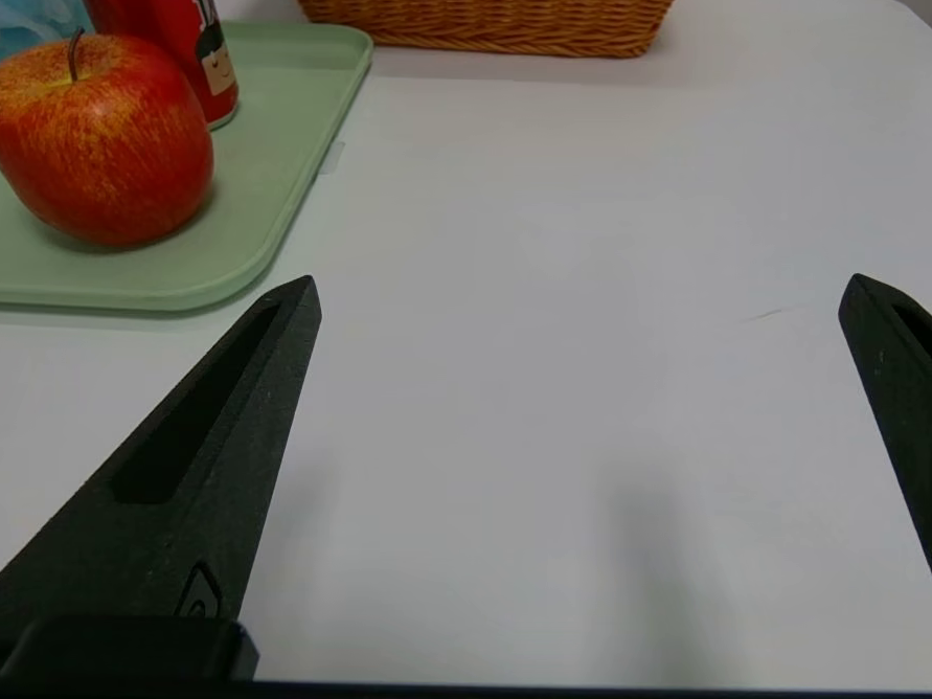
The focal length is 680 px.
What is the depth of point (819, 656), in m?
0.175
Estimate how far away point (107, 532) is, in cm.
6.8
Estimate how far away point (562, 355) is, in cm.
24.9
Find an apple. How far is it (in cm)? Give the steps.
Location: (83, 106)
Edge pixels: (52, 43), (150, 240)
Size in the image = √((150 - 52)² + (240 - 43)²) = 220 px
Real size ≈ 8.2 cm
Depth = focal length × real size / size in the image = 680 × 8.2 / 220 = 25.3 cm
